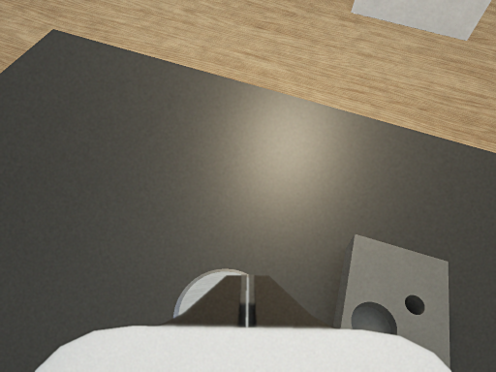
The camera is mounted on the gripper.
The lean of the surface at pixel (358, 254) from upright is 90 degrees.
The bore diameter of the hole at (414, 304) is 1.9 centimeters.
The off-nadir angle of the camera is 36 degrees.
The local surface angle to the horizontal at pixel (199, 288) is 1 degree.
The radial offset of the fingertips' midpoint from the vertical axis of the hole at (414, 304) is 18.9 centimeters.
